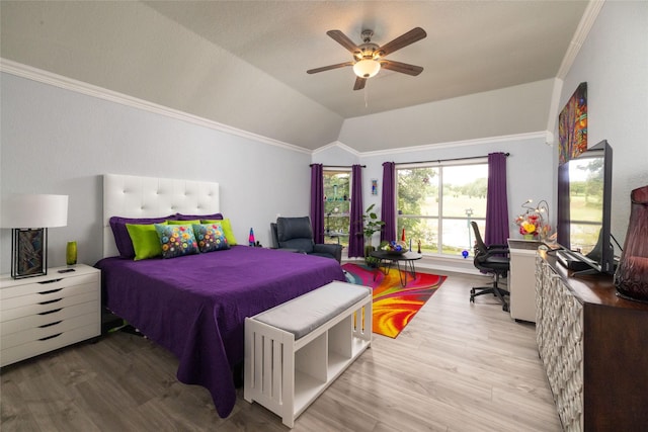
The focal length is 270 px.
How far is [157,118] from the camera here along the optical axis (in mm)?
3195

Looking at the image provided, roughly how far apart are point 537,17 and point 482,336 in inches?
110

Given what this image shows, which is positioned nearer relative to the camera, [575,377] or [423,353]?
[575,377]

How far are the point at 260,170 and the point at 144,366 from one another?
3.15 metres

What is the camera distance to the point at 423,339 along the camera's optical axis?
7.93 ft

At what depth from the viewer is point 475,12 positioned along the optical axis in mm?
2240

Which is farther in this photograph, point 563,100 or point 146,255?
point 563,100

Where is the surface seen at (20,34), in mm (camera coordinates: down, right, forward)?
(-1414, -2366, 2127)

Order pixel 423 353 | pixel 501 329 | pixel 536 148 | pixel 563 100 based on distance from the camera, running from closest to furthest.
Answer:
pixel 423 353
pixel 501 329
pixel 563 100
pixel 536 148

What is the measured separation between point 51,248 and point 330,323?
105 inches

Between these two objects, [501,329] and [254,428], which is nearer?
[254,428]

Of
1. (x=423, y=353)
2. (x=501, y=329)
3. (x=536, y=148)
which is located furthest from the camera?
(x=536, y=148)

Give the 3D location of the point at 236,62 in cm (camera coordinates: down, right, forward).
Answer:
(-171, -98, 304)

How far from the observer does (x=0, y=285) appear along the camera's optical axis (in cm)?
196

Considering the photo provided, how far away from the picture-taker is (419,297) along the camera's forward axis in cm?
346

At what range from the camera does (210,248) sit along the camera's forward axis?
9.93 feet

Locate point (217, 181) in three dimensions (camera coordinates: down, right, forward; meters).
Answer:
(-0.49, -1.52, 3.88)

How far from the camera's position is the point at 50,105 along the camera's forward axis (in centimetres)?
246

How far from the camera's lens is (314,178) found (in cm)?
546

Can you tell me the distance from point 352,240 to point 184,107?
3.66 metres

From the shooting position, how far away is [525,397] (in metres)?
1.70

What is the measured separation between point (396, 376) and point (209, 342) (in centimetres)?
127

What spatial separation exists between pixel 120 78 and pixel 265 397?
10.4ft
